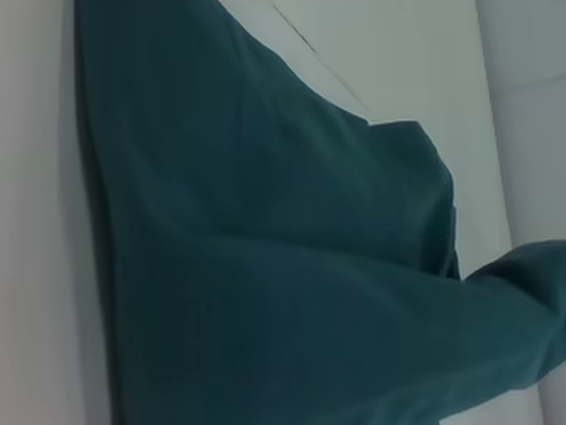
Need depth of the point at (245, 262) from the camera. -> 35.9 cm.
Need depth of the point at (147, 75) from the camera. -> 37.4 cm.
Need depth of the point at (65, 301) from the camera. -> 31.9 cm.
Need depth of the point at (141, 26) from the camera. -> 37.7 cm.
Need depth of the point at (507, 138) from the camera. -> 100.8 cm.
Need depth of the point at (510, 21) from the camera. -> 104.5 cm.
